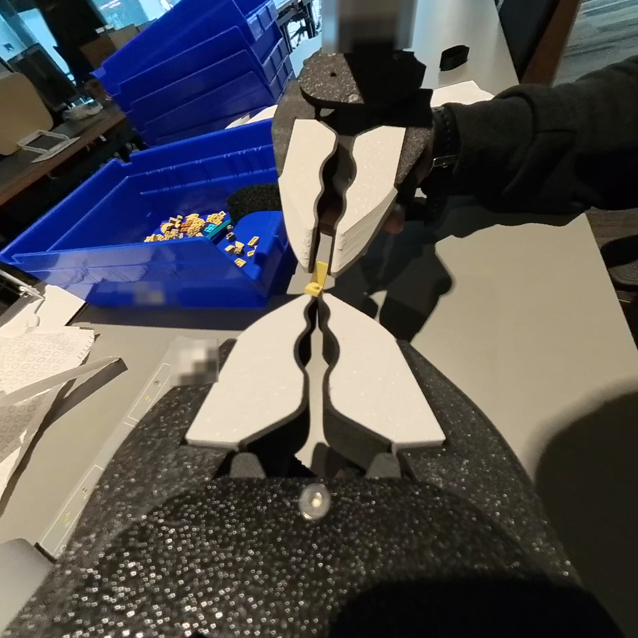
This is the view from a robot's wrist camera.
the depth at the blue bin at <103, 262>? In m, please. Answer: 0.249 m
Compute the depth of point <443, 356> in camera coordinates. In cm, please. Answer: 20.4 cm
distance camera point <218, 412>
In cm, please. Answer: 6.9 cm
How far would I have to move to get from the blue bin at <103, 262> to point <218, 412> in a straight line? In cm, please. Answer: 26.2 cm
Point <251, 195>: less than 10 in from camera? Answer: yes
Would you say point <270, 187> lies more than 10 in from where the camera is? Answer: no
